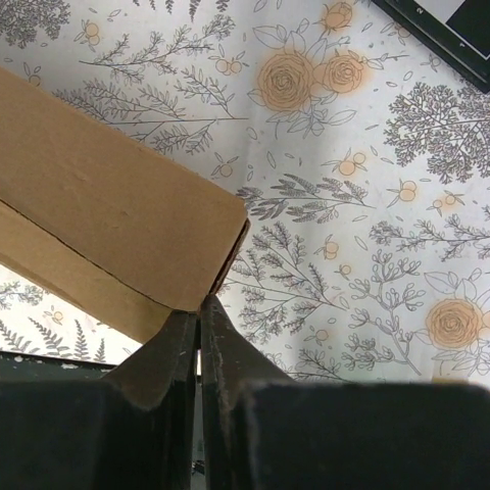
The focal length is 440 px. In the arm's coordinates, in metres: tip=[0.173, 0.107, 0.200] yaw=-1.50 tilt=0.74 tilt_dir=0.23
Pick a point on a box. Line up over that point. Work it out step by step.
Box: pixel (30, 181)
Going straight down, the gripper lands at: (240, 236)
Error right in the image ≈ -0.057 m
Error up in the image ≈ 0.042 m
Image right, in the arm's axes = (cos(yaw), sin(yaw)) = (cos(-1.50), sin(-1.50)) = (0.071, -0.997)
Image up, in the arm's axes = (-sin(yaw), cos(yaw)) = (0.997, 0.071)
Move = error right × image right + error up × image up = -0.057 × (0.071, -0.997) + 0.042 × (0.997, 0.071) = (0.038, 0.060) m
Target = tip + move = (0.173, 0.107) + (0.038, 0.060) = (0.211, 0.167) m
Distance to move = √(0.038² + 0.060²) = 0.071 m
Already lined up (within 0.02 m)? 0.071 ≥ 0.02, so no
